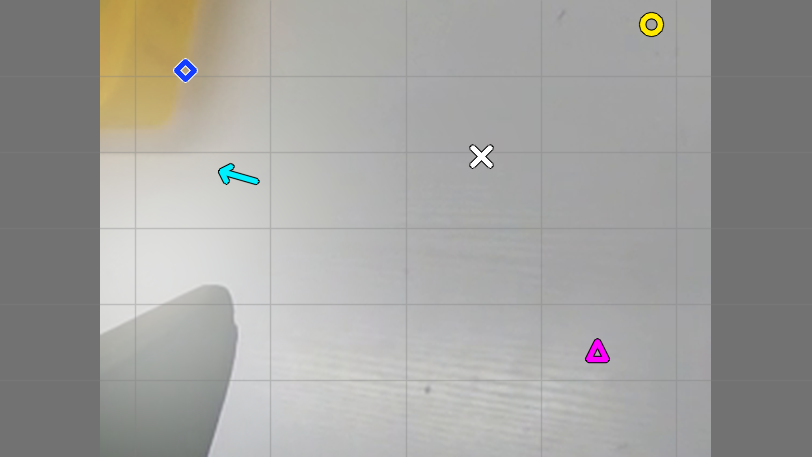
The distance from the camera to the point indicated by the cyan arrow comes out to 50.3 cm.
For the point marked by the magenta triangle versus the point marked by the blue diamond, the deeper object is the point marked by the blue diamond.
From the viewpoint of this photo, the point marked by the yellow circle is 42.7 cm away.
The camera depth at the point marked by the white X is 44.3 cm.
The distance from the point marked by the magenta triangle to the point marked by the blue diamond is 30.7 cm.
